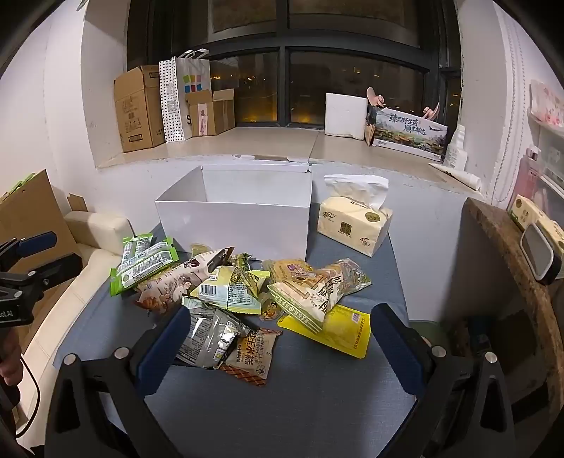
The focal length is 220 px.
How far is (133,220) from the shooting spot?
2.612 ft

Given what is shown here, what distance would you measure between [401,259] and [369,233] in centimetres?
32.4

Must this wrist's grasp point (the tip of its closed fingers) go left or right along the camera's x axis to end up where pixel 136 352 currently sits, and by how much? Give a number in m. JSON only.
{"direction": "left", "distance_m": 0.054}

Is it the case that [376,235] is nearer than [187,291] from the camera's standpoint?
No

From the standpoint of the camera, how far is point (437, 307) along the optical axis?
70.0 cm

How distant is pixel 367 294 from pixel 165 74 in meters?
1.042

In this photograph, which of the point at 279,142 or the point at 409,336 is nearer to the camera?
the point at 409,336

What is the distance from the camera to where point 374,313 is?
0.320ft

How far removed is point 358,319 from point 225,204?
0.273 meters

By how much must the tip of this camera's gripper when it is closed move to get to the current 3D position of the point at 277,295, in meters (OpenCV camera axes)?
(-0.002, 0.023, 0.118)

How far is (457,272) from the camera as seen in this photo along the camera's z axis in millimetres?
579

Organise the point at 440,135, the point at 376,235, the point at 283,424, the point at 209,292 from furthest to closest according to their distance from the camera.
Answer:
the point at 440,135, the point at 376,235, the point at 209,292, the point at 283,424

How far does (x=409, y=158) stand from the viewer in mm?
600

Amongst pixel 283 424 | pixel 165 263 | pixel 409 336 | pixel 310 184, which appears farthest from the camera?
pixel 310 184

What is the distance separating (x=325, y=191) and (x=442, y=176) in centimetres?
38.7

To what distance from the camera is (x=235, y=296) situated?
0.269 m

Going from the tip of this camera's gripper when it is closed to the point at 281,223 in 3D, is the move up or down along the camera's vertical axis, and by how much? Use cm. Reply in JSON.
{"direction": "up", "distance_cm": 6.9}

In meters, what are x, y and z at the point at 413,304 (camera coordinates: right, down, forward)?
(0.541, 0.244, 0.722)

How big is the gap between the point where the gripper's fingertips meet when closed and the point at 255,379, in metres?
0.168

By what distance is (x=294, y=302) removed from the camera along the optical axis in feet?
0.786

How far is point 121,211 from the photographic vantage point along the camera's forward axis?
782 mm

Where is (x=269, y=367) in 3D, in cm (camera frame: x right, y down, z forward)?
(-1.1, 15.5, 24.1)

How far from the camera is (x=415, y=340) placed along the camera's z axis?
0.069 m

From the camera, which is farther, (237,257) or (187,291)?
(237,257)

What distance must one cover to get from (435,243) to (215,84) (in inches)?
48.09

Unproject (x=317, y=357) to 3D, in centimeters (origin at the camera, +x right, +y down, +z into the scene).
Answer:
(5.2, 15.1, 25.7)

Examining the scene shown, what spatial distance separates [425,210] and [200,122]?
915 mm
